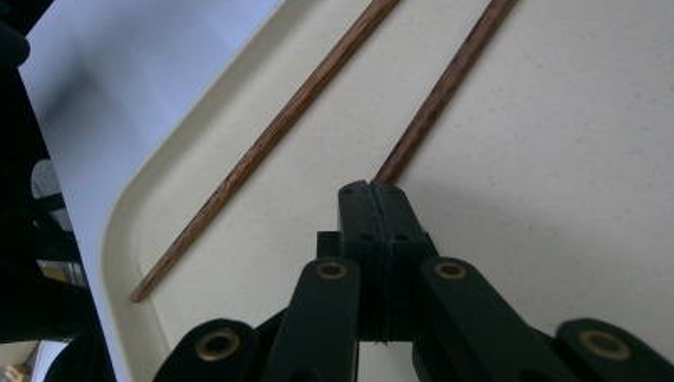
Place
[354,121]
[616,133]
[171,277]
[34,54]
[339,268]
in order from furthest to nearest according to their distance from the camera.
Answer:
[34,54] > [171,277] > [354,121] > [616,133] > [339,268]

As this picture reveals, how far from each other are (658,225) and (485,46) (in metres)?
0.067

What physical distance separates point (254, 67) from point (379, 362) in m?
0.121

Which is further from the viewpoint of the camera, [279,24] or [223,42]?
[223,42]

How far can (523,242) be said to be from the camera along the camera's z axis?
0.315ft

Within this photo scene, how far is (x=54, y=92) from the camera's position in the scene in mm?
243

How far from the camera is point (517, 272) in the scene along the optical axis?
0.095m

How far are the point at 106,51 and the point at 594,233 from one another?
0.267m

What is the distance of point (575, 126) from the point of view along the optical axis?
97 millimetres

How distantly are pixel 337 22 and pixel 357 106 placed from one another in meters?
0.039

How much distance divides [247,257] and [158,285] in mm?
47

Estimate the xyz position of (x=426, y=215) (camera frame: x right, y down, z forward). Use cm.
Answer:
(2.7, 0.7, 11.0)

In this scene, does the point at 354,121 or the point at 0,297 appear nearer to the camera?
the point at 354,121

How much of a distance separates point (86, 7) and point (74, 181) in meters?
0.138

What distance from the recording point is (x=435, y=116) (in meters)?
0.115

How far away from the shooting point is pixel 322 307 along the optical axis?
5.8 centimetres

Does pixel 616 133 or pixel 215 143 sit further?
pixel 215 143

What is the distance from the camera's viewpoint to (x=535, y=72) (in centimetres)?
10.5

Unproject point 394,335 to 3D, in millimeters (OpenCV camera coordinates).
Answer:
(12, 30, 76)

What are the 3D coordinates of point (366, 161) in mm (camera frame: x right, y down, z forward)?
(10, -10, 123)

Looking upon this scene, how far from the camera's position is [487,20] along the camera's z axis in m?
0.114

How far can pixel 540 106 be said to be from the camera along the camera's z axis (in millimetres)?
102

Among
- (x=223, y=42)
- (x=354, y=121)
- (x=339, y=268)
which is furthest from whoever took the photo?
(x=223, y=42)
